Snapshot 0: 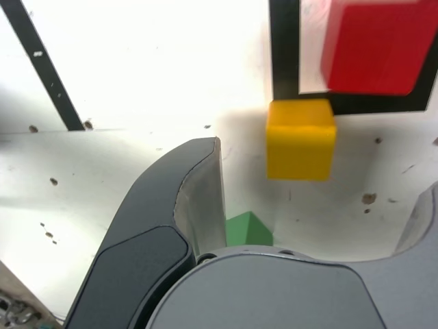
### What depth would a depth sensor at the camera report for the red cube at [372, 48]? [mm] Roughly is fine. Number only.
124

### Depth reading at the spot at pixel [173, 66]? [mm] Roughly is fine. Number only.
191

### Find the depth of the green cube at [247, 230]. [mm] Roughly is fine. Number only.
242

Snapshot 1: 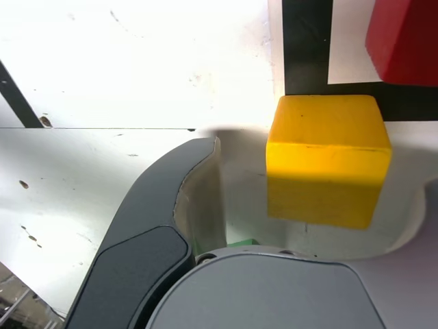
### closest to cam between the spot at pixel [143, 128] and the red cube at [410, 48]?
red cube at [410, 48]

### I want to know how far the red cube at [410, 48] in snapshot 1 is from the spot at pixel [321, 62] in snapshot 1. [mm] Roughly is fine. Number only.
47

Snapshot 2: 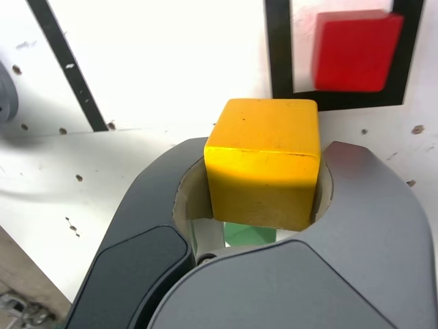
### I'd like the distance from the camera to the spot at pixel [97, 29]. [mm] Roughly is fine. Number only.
219

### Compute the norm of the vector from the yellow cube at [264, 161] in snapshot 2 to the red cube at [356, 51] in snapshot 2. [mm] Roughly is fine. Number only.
109

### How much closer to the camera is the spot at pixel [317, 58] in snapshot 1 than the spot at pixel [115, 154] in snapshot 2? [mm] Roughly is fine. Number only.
187

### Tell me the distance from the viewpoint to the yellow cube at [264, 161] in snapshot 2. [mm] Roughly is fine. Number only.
91

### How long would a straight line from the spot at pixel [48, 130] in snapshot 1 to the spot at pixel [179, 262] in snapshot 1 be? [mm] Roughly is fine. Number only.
175

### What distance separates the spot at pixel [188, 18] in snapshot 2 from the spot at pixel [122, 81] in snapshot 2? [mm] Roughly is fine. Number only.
85

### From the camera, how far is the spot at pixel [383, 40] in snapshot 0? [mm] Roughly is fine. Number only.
121

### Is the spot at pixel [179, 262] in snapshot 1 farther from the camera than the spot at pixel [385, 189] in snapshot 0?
No.

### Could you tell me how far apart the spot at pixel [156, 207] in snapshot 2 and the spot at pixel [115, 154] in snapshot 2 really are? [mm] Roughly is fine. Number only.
235

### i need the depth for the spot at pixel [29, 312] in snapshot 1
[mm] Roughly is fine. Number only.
3102

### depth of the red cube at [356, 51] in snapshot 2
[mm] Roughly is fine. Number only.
152

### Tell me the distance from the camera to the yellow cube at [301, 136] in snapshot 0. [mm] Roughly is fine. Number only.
154

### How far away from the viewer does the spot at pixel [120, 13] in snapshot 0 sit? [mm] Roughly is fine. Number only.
178

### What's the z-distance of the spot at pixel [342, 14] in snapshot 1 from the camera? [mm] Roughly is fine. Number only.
98

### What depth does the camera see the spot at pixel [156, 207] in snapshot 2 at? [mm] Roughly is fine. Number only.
82

